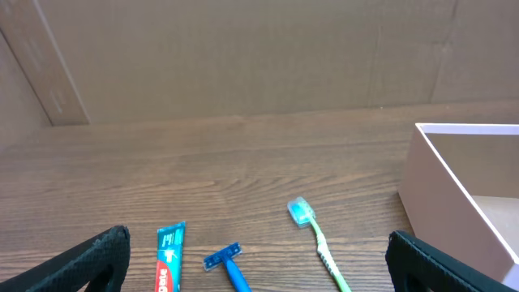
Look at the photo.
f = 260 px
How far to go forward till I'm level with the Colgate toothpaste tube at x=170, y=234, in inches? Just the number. 6.2
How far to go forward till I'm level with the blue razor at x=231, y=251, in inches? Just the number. 5.2
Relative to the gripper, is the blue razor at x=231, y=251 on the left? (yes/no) yes
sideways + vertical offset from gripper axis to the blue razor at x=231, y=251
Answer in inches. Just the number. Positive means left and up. (1.2, -6.0)
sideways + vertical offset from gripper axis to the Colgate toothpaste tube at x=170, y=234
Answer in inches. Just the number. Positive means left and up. (4.1, -6.1)
